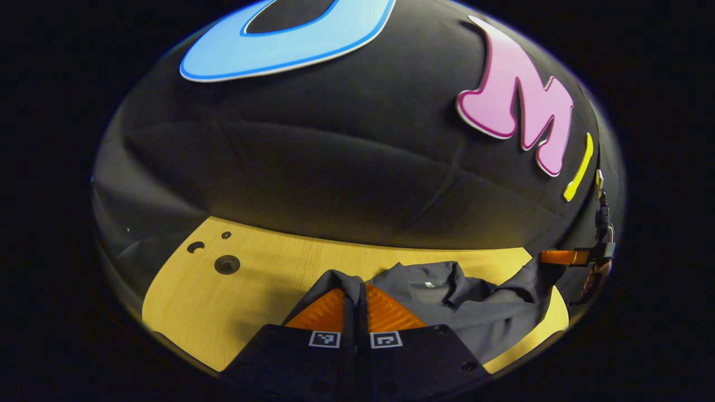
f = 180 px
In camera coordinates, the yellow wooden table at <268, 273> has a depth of 26 cm.
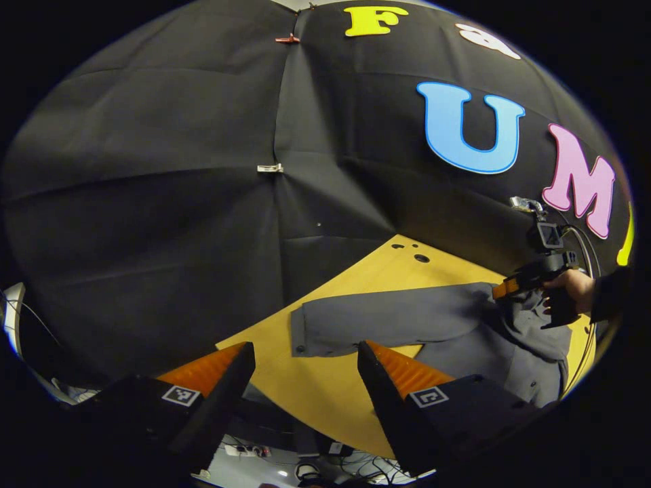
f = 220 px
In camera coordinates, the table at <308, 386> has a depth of 23 cm.
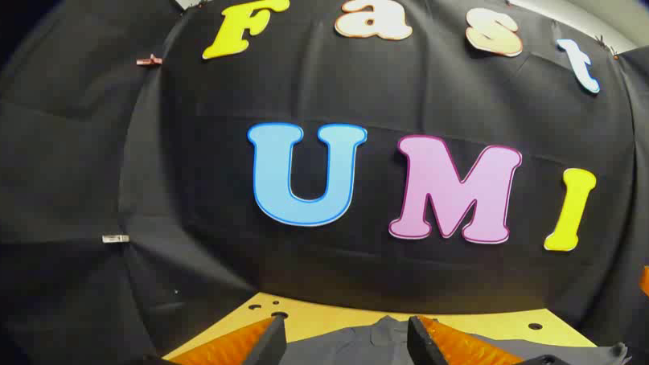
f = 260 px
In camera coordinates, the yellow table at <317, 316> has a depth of 65 cm.
